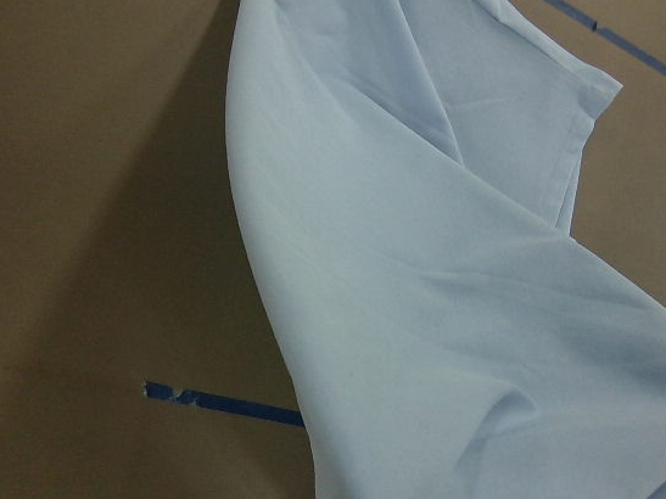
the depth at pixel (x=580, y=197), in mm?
512 millimeters

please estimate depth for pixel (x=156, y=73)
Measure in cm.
37.7 centimeters

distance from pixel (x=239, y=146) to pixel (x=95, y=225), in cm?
10.4 centimeters

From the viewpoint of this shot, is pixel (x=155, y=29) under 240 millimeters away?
No

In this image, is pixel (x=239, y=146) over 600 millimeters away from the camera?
No

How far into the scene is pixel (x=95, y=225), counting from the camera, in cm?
36.3 centimeters

